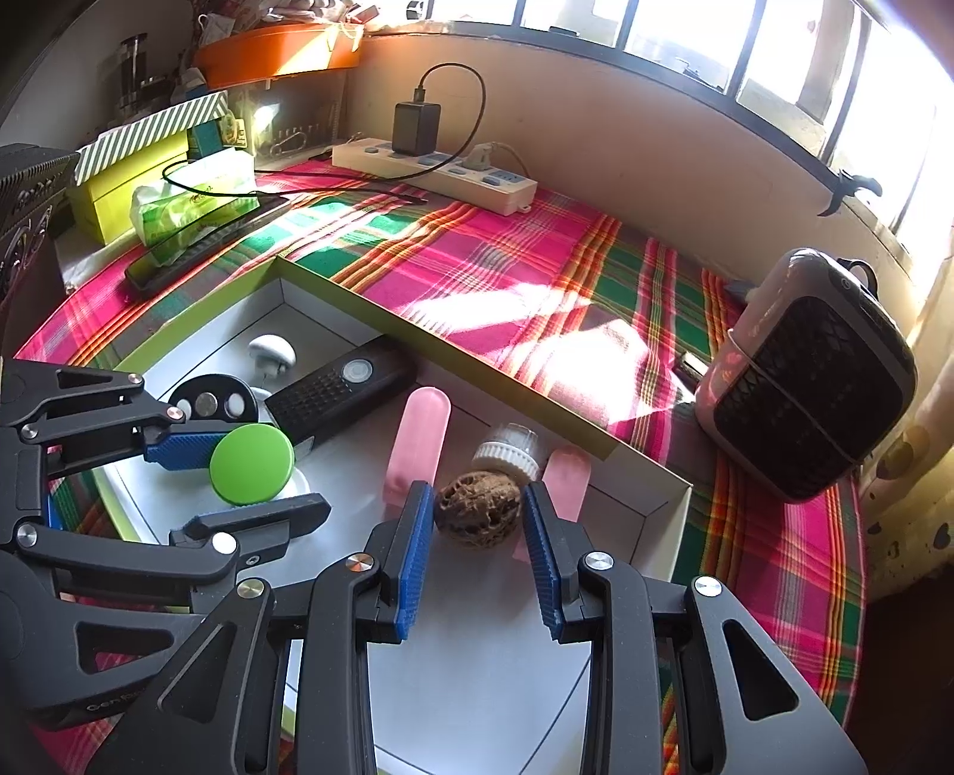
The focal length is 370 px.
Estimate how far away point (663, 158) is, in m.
0.319
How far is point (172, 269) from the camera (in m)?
0.197
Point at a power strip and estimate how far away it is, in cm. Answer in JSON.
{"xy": [501, 192], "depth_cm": 30.9}
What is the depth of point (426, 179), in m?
0.333
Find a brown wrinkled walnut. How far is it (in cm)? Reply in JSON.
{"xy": [478, 510], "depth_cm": 11.4}
